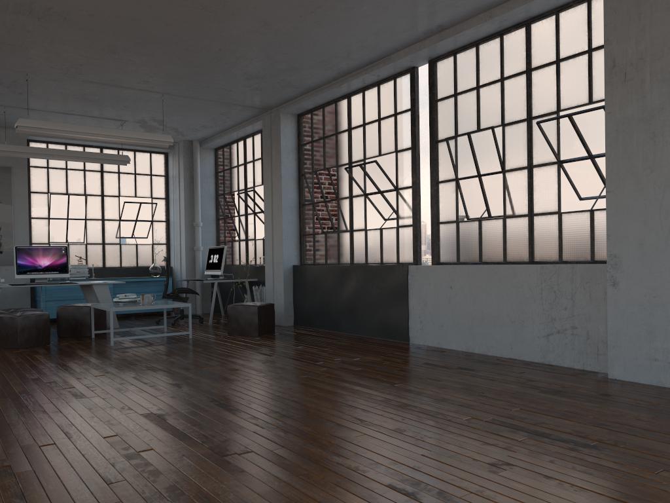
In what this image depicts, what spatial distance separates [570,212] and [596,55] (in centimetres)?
132

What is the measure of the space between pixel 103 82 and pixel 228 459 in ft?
19.9

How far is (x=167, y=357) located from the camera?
5948mm

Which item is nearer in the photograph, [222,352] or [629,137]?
[629,137]

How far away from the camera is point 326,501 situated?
2299 mm

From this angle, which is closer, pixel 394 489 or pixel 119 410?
pixel 394 489

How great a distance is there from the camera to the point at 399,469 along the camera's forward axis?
2.64 metres

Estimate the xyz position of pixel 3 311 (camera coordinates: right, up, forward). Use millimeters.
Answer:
(-4150, -547, 7263)

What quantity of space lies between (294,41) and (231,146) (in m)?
4.85

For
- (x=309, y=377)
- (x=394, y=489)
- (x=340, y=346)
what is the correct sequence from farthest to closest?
1. (x=340, y=346)
2. (x=309, y=377)
3. (x=394, y=489)

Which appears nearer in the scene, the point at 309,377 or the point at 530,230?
the point at 309,377

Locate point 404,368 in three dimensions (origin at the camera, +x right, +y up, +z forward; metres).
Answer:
(0.61, -0.88, 5.10)

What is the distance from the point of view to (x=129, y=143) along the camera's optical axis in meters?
7.68

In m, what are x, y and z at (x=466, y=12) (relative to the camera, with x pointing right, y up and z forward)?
(1.23, 2.39, 5.45)

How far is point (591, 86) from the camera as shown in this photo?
494 cm

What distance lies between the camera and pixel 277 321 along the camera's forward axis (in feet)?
28.9

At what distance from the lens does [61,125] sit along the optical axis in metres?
7.05

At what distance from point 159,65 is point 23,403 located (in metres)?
4.26

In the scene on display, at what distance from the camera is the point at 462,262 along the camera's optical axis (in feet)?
20.1

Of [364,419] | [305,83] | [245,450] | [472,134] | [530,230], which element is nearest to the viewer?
[245,450]

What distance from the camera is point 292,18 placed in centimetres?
550

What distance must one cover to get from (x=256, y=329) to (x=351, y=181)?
233 cm

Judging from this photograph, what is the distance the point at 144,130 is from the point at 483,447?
8.78 m
